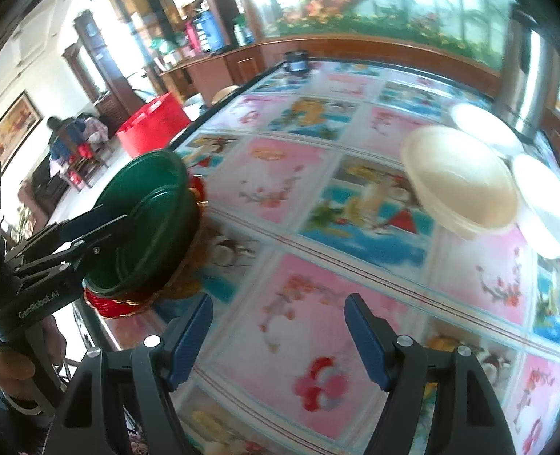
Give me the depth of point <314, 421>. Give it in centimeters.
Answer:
11.9 cm.
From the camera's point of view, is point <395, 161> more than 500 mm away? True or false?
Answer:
False.
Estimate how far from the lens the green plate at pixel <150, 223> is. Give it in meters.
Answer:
0.240 m.
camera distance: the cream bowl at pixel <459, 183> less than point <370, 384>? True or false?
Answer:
False.
